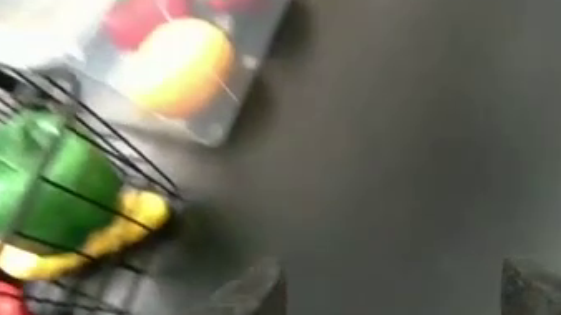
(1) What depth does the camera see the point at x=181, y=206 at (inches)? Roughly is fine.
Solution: 15 inches
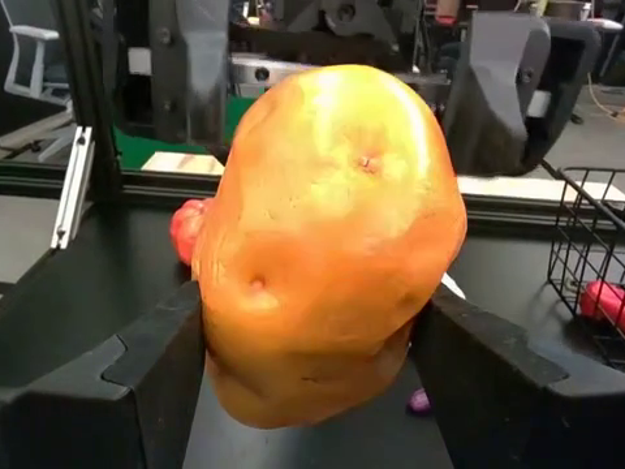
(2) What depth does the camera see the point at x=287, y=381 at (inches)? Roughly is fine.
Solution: 4 inches
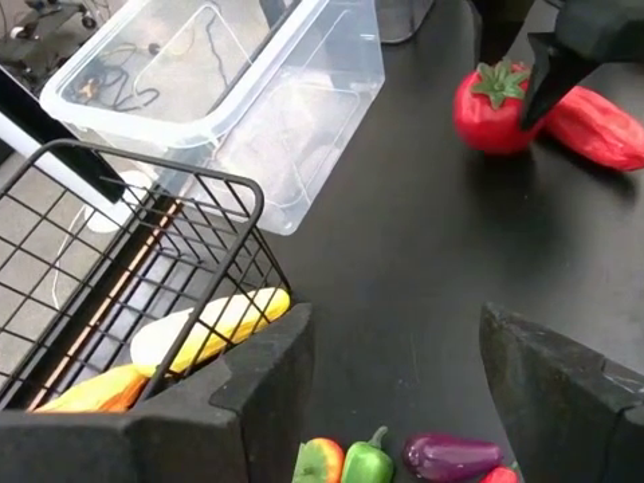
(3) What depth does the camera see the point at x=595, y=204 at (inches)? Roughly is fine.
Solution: 12 inches
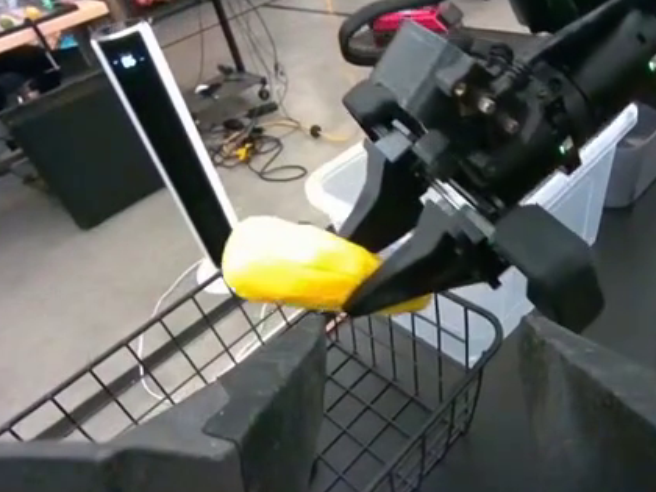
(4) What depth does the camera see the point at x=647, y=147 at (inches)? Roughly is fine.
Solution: 19 inches
